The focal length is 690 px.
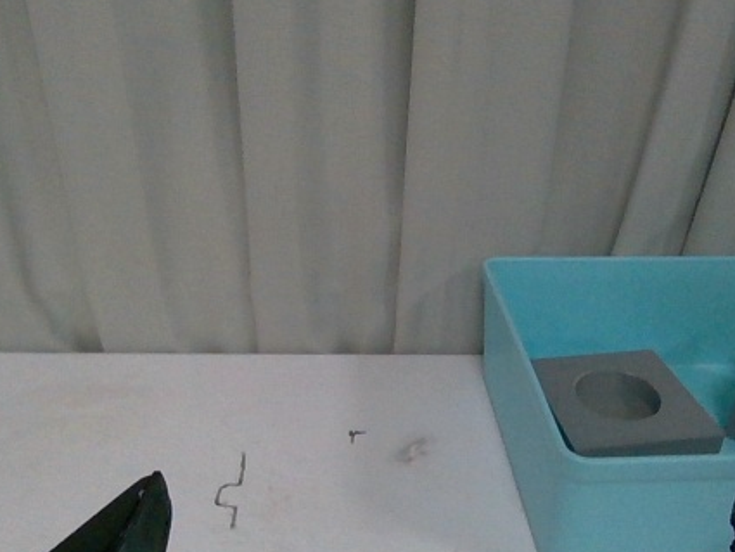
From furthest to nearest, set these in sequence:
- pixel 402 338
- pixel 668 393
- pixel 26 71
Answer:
pixel 402 338 > pixel 26 71 > pixel 668 393

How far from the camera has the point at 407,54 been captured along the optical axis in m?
0.48

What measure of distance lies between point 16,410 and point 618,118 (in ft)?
1.64

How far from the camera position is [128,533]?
0.272 ft

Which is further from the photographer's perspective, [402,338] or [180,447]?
[402,338]

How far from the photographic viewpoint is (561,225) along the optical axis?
0.55 m

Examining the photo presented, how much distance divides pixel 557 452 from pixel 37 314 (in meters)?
0.44

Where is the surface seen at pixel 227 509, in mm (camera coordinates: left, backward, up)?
(90, -435, -150)

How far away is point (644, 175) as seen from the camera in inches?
20.05

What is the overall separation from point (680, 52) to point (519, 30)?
110 millimetres

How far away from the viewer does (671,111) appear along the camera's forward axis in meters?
0.48

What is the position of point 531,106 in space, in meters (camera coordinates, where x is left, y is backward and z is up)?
(-0.112, -0.481, 0.115)

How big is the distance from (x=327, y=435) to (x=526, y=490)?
0.15m

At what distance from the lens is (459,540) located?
1.351 feet

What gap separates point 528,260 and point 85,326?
373 millimetres

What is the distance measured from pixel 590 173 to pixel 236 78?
26.6cm

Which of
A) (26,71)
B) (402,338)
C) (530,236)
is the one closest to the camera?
(26,71)

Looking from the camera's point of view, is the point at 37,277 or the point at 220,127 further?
the point at 37,277

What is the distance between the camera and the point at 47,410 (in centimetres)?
52.5

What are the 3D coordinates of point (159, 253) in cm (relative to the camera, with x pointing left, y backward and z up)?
(16.0, -53.9, 1.7)

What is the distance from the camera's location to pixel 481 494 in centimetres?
44.8

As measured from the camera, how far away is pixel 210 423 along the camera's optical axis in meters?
0.51

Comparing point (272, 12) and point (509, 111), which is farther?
point (509, 111)
